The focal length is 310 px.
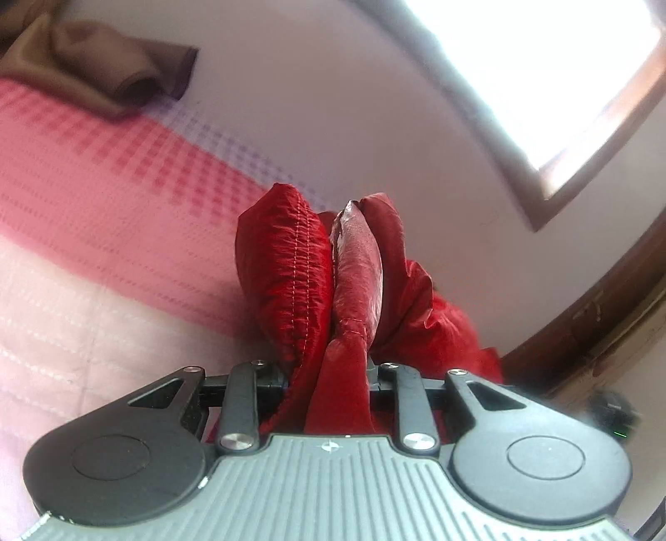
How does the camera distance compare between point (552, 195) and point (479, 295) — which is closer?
point (552, 195)

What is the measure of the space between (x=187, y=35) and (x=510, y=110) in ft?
2.137

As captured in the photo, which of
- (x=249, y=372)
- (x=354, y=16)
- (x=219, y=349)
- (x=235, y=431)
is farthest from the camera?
(x=354, y=16)

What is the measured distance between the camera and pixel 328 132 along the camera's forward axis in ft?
1.688

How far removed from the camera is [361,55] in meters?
0.432

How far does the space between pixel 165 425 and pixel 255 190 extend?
0.436m

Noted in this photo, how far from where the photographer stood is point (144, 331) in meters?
0.195

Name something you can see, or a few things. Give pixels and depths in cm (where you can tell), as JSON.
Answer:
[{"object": "wall", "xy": [333, 104], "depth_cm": 48.2}, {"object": "brown cloth", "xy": [104, 70], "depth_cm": 25.2}, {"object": "red jacket", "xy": [316, 271]}, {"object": "bed", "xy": [104, 233], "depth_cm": 21.1}]

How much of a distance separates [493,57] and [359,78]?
1.021 ft

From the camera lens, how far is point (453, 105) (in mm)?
496

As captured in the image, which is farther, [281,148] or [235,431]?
[281,148]

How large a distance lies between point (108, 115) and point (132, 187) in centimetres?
13.8

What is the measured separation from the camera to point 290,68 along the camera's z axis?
43.5 centimetres

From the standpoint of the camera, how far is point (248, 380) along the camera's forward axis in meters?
0.092

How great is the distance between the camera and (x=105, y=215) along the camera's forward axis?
220 mm

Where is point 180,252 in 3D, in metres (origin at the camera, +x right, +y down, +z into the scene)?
(-0.140, -0.030, 0.268)

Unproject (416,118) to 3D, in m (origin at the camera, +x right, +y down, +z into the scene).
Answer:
(0.156, -0.307, 0.510)

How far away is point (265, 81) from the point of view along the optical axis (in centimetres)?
44.4
